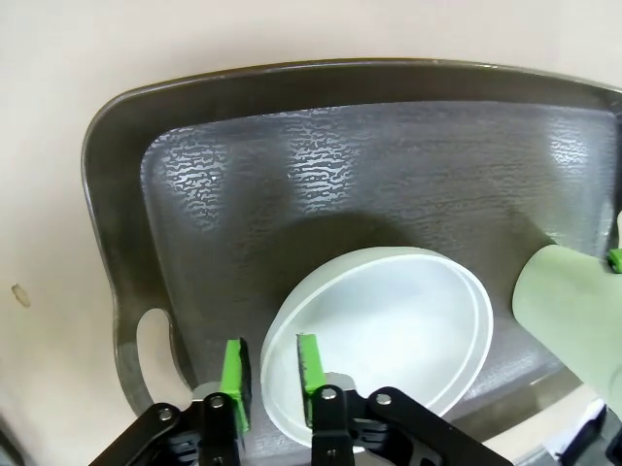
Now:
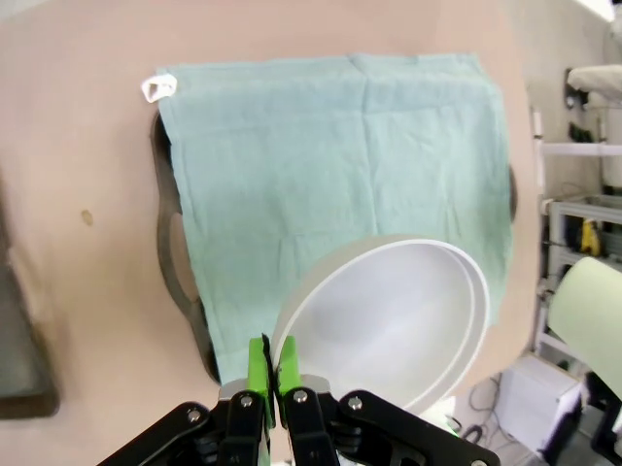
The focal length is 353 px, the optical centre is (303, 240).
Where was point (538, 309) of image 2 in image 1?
hidden
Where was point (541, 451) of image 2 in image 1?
[559, 455]
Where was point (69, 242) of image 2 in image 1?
[5, 325]
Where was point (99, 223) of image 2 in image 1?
[38, 305]
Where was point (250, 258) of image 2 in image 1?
hidden
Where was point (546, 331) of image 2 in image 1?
hidden
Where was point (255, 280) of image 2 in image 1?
hidden
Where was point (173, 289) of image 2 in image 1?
hidden
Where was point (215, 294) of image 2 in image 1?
hidden
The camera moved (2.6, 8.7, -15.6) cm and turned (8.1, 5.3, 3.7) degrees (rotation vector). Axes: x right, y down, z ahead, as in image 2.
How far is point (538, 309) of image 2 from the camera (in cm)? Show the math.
Same point in image 1: hidden, so can't triangulate
Depth by eye ≈ 185.1 cm
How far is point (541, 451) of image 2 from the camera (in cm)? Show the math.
Same point in image 1: (559, 455)
Lens distortion: too large to triangulate
Depth by eye ≈ 145.1 cm
